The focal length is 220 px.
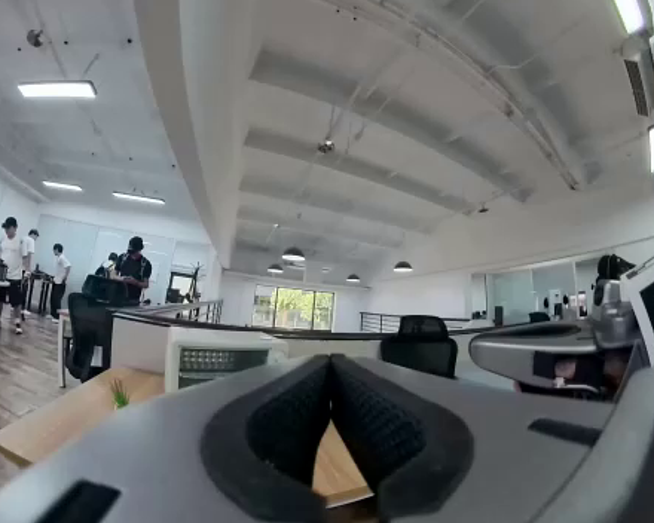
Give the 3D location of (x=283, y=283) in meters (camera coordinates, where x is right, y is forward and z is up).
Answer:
(-1.063, 5.375, -0.531)

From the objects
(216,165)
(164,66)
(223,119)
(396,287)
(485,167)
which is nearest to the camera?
(164,66)

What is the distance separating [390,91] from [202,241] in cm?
473.2

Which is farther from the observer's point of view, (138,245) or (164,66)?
(138,245)

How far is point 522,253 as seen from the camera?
160.71 inches

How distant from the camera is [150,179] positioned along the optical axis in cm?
396.6

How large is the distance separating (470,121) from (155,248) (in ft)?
20.709

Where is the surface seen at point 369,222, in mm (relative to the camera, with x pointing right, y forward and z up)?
(1128, 5813, 1043)

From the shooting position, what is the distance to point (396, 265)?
18.813ft

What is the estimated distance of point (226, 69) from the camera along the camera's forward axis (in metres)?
1.290

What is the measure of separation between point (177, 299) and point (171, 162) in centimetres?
268.9

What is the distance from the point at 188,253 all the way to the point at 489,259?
708.6 cm

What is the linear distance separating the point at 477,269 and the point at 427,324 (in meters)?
4.758

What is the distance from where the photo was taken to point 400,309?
5.730 m

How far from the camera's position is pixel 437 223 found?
583.0 cm

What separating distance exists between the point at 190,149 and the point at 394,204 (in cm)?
445.9

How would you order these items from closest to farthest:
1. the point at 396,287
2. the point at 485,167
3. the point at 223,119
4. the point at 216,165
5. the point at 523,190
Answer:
1. the point at 223,119
2. the point at 216,165
3. the point at 485,167
4. the point at 523,190
5. the point at 396,287

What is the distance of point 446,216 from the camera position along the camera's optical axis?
539.2cm

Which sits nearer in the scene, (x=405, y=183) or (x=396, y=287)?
(x=405, y=183)

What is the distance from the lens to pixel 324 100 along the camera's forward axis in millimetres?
2212

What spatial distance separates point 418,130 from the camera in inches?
106.18

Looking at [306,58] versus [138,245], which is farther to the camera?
[138,245]

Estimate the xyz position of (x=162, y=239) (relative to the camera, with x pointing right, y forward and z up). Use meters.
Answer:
(-3.731, 4.389, 0.445)
